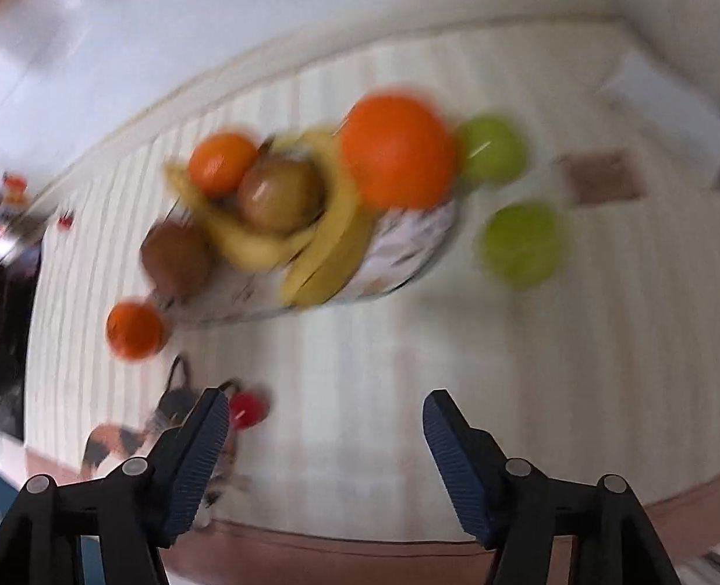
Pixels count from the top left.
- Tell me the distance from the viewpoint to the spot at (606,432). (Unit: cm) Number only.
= 18.9
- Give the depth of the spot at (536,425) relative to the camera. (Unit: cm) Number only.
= 20.7
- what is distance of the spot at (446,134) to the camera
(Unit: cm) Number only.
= 19.7
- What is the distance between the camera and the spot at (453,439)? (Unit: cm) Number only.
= 8.3
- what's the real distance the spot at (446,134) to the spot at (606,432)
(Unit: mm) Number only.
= 220
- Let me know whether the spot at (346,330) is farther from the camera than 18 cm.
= Yes
